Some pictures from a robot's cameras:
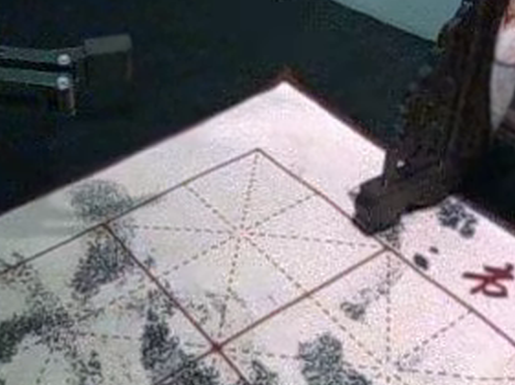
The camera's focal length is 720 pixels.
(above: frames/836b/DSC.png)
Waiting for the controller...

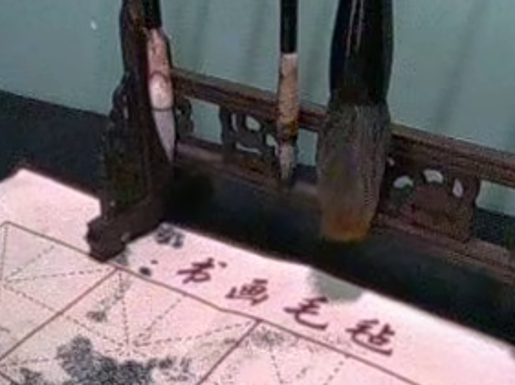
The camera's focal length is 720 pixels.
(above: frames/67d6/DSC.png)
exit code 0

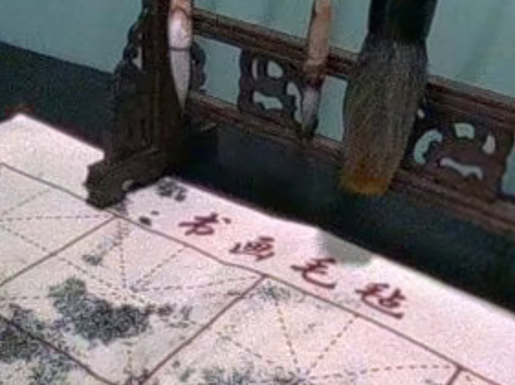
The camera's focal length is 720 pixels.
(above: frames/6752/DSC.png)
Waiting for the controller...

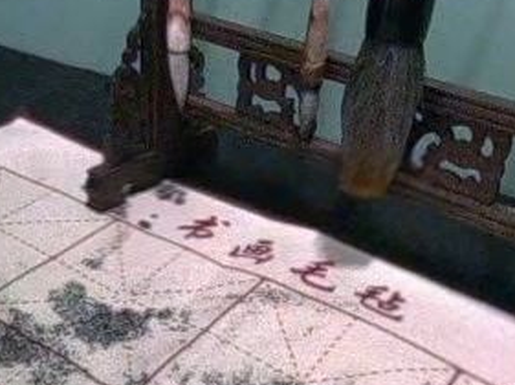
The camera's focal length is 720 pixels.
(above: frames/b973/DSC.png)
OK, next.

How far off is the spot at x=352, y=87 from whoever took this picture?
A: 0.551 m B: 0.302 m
B
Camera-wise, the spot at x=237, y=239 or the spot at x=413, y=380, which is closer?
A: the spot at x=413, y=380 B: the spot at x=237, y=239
A
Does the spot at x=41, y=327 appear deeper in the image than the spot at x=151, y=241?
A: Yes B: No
B
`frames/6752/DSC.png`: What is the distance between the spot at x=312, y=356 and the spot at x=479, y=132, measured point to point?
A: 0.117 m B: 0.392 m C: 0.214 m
A
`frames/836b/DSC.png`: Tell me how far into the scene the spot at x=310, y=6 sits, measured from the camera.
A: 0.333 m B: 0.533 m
B
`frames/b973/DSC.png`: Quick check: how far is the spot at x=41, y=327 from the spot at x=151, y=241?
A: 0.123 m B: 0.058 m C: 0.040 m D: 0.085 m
D
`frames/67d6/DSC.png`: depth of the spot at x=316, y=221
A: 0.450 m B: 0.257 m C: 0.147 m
A
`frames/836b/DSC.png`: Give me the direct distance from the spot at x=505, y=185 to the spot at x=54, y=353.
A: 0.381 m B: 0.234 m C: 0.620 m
B
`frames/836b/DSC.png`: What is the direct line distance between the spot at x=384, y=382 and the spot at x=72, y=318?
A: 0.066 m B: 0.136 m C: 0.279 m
B
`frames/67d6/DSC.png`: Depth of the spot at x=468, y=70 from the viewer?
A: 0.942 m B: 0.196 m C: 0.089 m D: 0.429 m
D
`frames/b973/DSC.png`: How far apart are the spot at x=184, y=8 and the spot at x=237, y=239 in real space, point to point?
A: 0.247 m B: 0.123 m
B
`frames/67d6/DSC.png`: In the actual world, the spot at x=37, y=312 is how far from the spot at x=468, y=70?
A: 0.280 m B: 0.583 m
A
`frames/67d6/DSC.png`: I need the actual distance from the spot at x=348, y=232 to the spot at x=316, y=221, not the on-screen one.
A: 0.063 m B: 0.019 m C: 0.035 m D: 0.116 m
D
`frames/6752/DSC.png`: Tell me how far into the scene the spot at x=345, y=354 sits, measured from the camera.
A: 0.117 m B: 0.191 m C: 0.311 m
C
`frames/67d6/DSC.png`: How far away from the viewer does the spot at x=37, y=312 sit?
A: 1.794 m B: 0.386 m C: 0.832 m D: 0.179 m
B
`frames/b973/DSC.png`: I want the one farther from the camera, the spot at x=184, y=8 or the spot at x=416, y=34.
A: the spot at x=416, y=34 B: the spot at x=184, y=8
B
